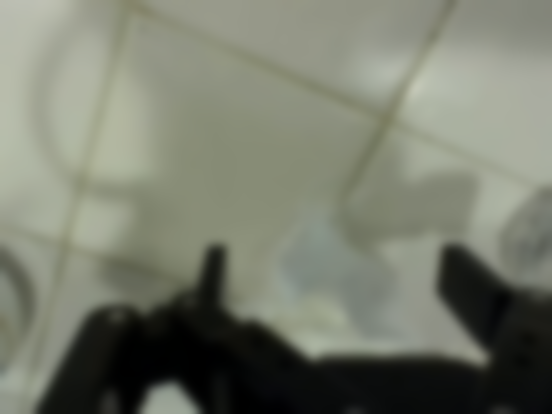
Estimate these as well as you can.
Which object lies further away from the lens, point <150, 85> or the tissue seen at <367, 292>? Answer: tissue seen at <367, 292>
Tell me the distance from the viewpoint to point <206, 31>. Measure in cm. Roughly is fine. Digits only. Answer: 16
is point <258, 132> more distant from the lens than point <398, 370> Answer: Yes
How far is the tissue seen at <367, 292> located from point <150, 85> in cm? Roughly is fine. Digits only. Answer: 15
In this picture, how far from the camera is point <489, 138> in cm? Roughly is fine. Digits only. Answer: 19
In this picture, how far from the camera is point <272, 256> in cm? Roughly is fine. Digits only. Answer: 21
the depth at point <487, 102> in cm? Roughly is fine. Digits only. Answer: 18
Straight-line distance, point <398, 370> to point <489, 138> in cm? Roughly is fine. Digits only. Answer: 13
